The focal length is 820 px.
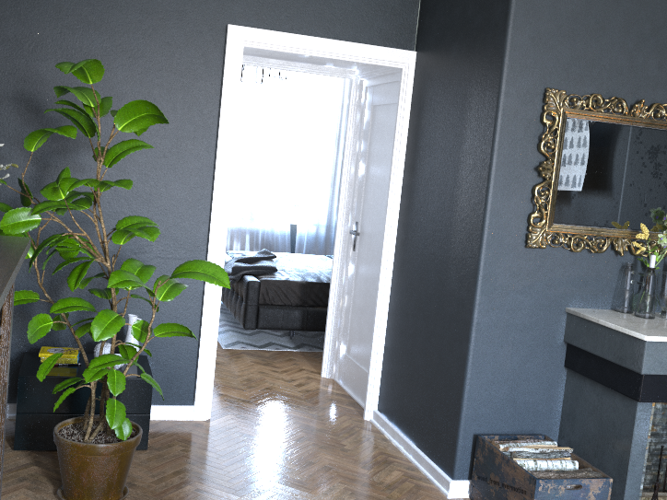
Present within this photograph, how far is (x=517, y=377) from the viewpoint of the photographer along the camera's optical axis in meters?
4.09

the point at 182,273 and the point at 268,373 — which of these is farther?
the point at 268,373

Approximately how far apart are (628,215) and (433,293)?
107cm

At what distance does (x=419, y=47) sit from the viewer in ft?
15.8

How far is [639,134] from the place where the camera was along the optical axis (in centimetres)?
408

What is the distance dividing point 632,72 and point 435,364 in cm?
178

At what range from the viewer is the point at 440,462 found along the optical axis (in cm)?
421

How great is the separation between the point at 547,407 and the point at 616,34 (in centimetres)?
188

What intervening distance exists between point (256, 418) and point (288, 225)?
4761 millimetres

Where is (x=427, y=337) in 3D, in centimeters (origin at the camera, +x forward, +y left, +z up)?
(446, -51, -48)

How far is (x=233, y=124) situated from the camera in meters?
4.62

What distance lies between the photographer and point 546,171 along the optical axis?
3.94 m

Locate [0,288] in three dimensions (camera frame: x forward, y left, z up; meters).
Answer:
(2.09, 0.86, -0.10)

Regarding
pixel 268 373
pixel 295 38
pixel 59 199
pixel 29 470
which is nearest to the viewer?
pixel 59 199

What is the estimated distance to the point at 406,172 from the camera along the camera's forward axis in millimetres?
4889

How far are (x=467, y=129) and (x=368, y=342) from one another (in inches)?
70.9

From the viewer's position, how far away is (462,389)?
4.02 m

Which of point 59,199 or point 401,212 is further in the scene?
point 401,212

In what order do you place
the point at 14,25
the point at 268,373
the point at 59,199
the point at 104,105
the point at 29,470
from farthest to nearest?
the point at 268,373
the point at 14,25
the point at 29,470
the point at 104,105
the point at 59,199

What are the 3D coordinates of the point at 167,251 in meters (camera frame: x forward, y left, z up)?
(4.63, 0.95, -0.01)

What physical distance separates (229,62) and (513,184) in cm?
174

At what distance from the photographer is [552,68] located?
12.8 feet

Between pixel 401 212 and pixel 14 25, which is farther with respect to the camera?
pixel 401 212
